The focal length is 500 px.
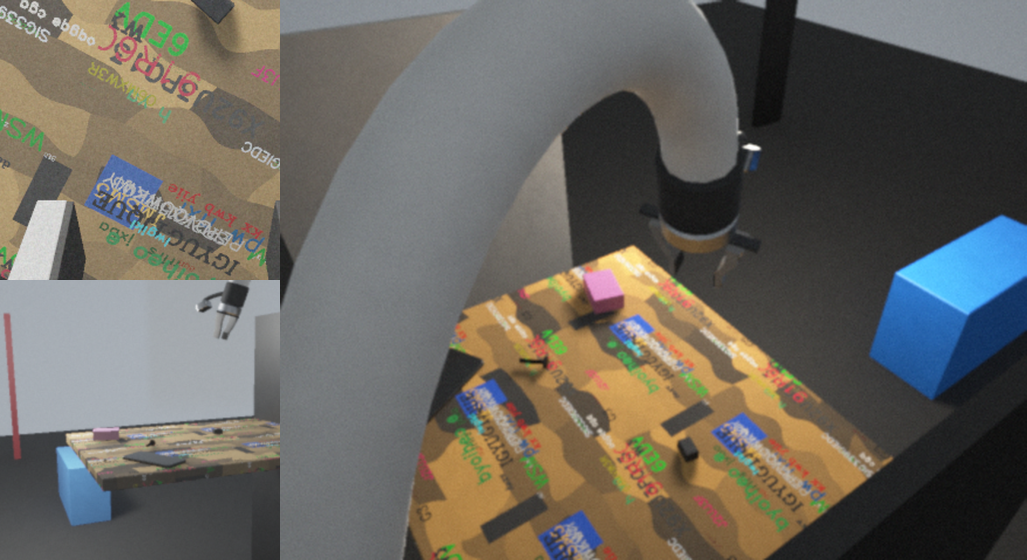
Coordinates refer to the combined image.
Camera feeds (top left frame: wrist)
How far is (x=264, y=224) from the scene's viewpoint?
0.47 metres

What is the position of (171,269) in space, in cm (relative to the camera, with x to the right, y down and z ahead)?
(3.2, 12.7, 50.2)

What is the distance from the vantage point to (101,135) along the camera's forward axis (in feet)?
1.50

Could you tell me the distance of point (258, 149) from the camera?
437mm

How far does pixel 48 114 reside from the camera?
1.497 feet

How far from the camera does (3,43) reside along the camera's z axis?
437 mm

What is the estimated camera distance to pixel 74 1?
16.25 inches

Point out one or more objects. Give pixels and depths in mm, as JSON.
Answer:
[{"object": "block", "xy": [212, 1], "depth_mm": 377}]

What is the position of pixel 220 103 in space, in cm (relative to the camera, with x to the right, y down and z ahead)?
(6.9, -3.1, 42.7)

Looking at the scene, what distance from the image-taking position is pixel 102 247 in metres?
0.50

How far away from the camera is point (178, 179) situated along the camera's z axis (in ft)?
1.51
